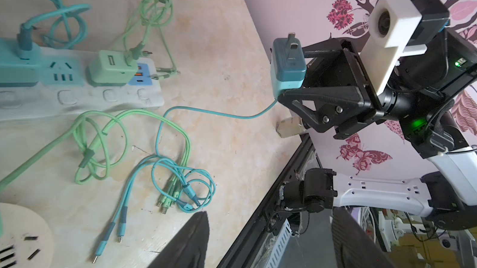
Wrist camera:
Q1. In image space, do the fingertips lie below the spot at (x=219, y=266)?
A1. No.

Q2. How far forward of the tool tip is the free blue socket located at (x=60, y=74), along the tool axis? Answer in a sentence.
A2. That'd be 6.4 inches.

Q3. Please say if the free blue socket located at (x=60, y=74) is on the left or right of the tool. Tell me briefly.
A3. left

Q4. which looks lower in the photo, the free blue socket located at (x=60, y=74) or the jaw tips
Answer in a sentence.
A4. In the photo, the jaw tips appear lower than the free blue socket located at (x=60, y=74).

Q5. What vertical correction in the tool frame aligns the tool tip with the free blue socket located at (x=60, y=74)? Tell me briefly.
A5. Around 0.7 inches up, I think.

